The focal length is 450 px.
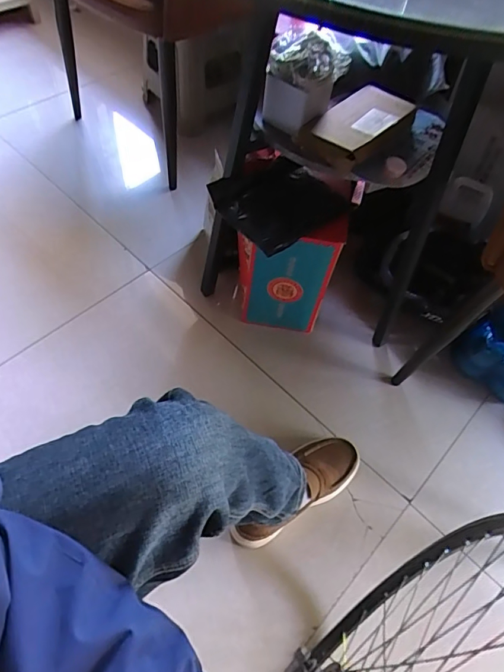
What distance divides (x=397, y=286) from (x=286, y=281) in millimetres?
230

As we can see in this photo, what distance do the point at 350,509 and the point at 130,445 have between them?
1.941ft

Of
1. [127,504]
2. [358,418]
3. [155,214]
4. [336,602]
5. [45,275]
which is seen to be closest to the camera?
[127,504]

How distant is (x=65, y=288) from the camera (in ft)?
3.48

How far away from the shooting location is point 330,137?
0.67m

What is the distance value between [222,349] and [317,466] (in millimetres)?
346

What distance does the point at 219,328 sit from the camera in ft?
3.33

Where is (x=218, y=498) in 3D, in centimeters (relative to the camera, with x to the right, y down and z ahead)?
(-2.8, 13.4, 36.7)

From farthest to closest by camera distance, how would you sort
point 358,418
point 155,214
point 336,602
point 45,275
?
point 155,214
point 45,275
point 358,418
point 336,602

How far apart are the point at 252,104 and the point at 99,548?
0.64 metres

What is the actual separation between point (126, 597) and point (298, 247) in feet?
1.93

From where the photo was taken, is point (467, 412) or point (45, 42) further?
point (45, 42)

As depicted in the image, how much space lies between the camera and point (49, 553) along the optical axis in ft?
1.09

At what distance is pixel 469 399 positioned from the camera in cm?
95.1

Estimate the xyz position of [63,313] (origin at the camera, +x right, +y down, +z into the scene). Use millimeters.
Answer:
(-431, -51, 1015)

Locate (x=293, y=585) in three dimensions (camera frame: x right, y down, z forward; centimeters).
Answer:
(7.0, 42.5, 75.7)

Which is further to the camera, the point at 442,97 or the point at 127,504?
the point at 442,97

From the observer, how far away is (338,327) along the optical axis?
1015 millimetres

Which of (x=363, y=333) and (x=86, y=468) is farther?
(x=363, y=333)

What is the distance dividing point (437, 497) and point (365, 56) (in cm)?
79.4

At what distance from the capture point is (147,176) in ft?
6.17

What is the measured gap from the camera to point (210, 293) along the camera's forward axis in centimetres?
104.3

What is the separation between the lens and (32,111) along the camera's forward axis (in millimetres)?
1309
